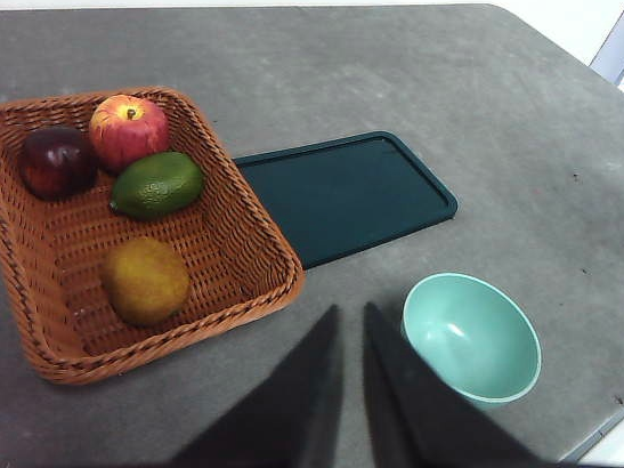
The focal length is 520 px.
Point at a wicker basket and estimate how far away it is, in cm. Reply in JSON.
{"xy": [250, 264], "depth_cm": 45.0}
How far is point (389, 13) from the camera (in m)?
1.028
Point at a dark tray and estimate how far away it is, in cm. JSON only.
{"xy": [342, 194], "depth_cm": 59.2}
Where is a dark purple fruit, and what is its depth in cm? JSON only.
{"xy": [56, 161], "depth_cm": 43.9}
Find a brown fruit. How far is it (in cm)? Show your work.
Location: (145, 280)
Edge pixels: (129, 240), (163, 320)
Apparent size = √((163 − 129)² + (320 − 240)²) = 87 px
Physical size ≈ 6.7 cm
Distance = focal length × physical size / apparent size = 520 × 6.7 / 87 = 40.0 cm
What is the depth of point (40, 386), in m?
0.363
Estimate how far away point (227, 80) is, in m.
0.704
